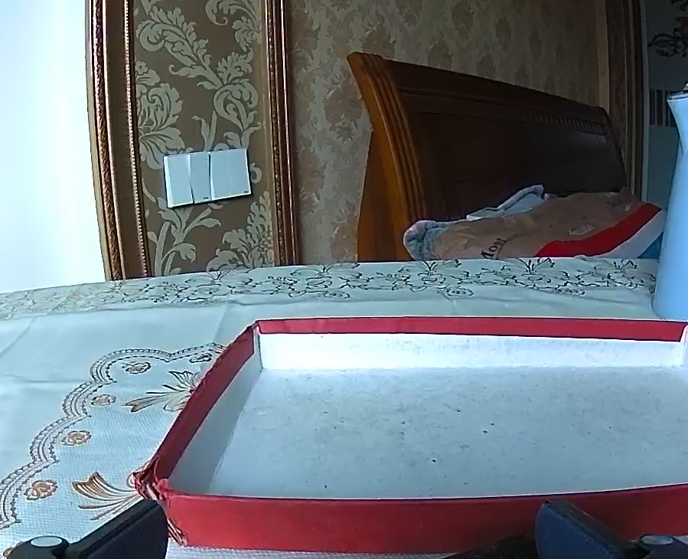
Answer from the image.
The camera sees pixel (660, 11) at a depth of 305.1 cm.
Of pixel (207, 534) and pixel (117, 265), the one farther from the camera is pixel (117, 265).
The direct distance between pixel (666, 124) and pixel (199, 198) works out to 335.9 cm.
Measured from the camera, pixel (199, 198) is 99.1 cm away.
The distance between the lens and pixel (666, 124) is 322.7 cm.
Judging by eye, pixel (428, 156) is 136.0 cm from the camera.
